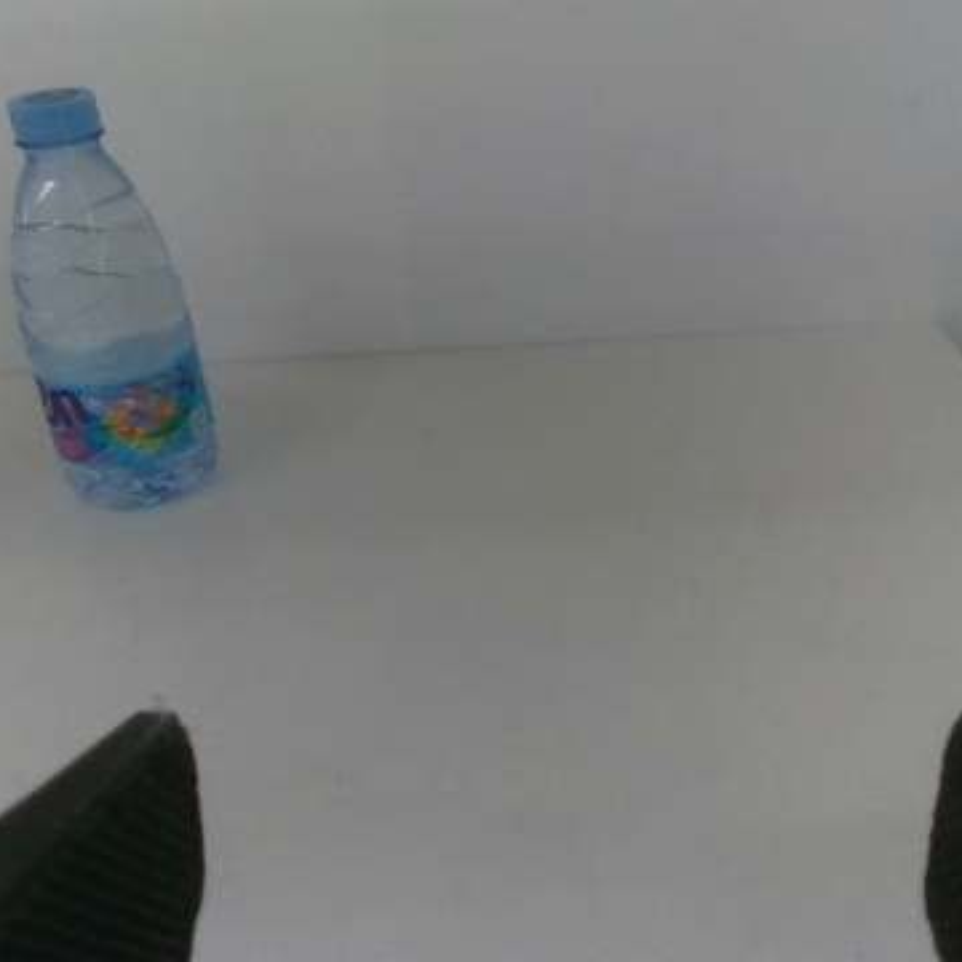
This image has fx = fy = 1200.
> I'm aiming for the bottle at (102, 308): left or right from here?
Left.
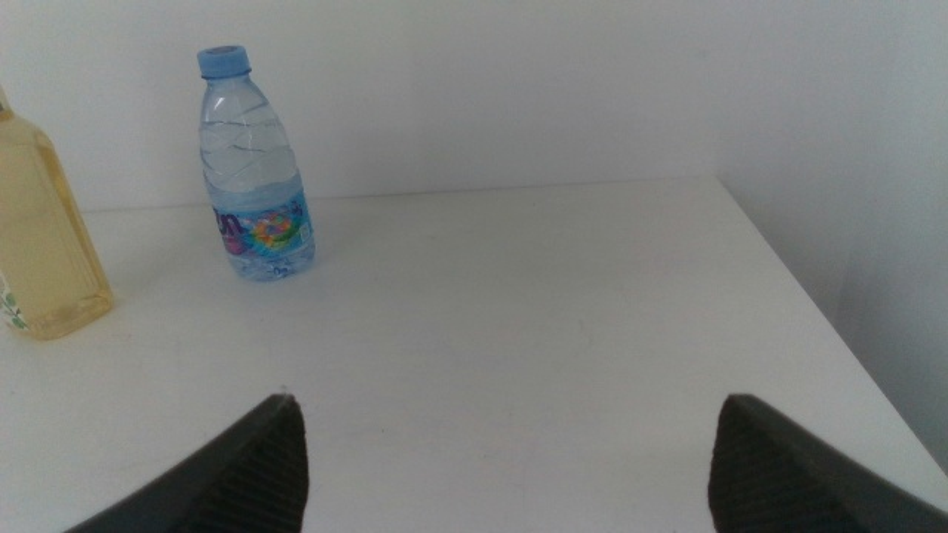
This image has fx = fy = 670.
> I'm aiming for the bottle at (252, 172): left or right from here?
Left.
